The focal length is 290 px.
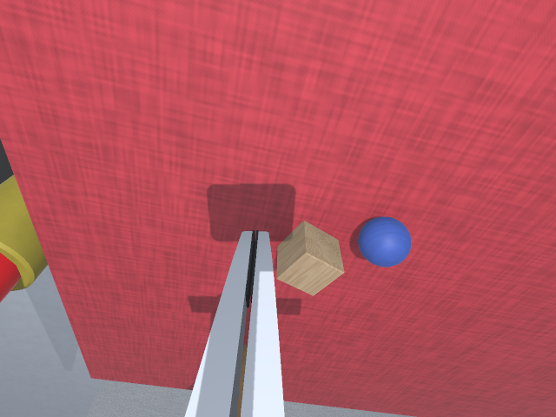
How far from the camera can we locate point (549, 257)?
0.288 m

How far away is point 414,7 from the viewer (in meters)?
0.166

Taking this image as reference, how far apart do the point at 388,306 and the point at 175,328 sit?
273 mm

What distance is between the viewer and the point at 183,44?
181mm

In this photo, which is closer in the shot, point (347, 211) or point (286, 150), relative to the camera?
point (286, 150)

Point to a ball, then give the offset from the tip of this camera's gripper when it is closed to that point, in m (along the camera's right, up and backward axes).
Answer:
[385, 241], offset (0.095, -0.012, -0.085)

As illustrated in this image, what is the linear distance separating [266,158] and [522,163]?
197 millimetres

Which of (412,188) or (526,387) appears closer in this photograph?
(412,188)

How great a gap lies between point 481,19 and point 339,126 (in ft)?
0.322

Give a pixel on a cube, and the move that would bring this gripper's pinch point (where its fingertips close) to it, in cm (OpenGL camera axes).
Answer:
[309,259], offset (3.7, -2.7, -9.2)

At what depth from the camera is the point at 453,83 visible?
191 mm

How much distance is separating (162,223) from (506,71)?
285 mm

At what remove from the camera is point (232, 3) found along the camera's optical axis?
0.167 metres

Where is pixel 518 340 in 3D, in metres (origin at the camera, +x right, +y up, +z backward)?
(0.316, -0.173, -0.385)

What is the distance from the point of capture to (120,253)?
0.300 meters

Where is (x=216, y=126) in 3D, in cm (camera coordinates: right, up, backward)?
(-4.4, 6.0, -21.3)

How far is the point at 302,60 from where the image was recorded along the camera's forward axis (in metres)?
0.185

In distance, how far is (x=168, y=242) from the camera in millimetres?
288

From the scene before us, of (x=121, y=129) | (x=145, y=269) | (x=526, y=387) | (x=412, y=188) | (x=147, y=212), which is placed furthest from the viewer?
(x=526, y=387)
